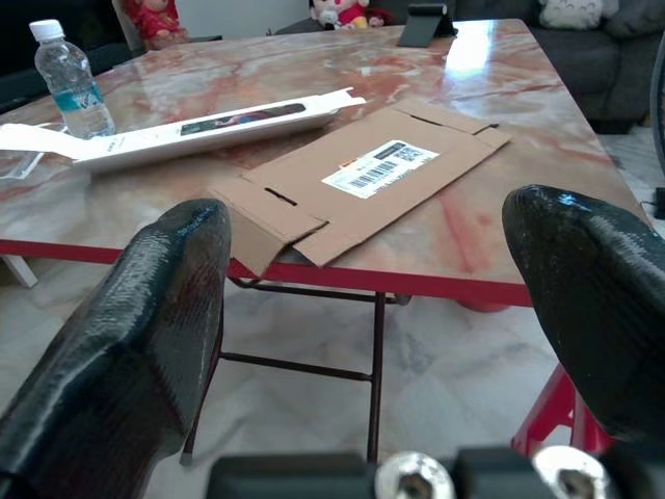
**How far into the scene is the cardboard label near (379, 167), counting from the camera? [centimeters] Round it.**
34 centimeters

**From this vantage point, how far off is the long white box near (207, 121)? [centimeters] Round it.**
43 centimeters

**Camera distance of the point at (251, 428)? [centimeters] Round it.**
93 centimeters

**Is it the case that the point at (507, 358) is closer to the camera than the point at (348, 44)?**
nope

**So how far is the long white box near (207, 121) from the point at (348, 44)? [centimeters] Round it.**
49 centimeters

